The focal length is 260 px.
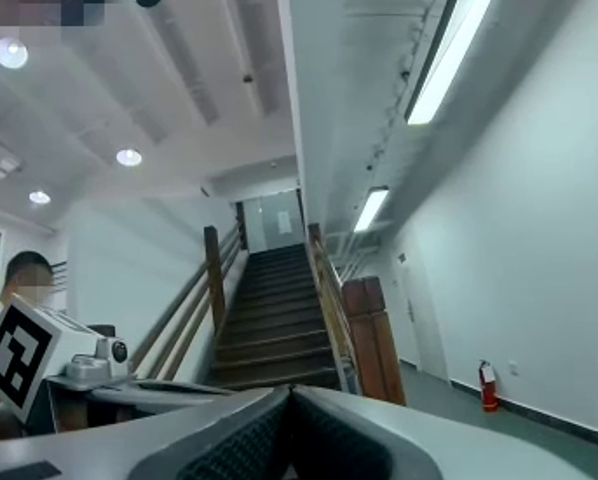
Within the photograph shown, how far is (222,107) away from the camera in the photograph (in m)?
5.279

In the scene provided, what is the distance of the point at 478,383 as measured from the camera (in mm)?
2072

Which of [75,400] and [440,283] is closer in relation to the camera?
[75,400]

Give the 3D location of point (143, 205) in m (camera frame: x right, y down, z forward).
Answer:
(-1.331, -0.318, 2.076)

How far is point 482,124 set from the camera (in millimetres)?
1642

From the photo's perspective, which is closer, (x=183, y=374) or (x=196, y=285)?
(x=183, y=374)

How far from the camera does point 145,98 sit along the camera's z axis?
4.536 metres

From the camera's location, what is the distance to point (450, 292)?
8.291 feet

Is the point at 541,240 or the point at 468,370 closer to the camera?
the point at 541,240

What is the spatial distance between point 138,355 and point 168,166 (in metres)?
5.248

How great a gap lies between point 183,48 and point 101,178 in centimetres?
396.1

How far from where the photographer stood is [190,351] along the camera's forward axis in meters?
2.168

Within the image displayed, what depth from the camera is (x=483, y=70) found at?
57.01 inches

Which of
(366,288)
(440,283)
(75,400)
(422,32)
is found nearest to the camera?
(75,400)

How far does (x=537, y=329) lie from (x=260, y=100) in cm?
573.8

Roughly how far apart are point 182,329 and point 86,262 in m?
1.011

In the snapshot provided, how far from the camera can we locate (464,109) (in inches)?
69.90

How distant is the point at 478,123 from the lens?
1668 millimetres

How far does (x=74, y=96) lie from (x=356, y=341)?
20.483ft

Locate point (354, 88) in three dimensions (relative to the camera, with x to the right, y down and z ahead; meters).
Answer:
(0.379, -1.039, 1.670)

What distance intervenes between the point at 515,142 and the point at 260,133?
5303mm

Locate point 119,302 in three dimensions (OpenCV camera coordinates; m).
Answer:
(-1.170, 0.391, 1.482)

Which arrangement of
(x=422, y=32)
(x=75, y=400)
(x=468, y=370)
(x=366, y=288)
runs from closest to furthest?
(x=75, y=400), (x=366, y=288), (x=422, y=32), (x=468, y=370)
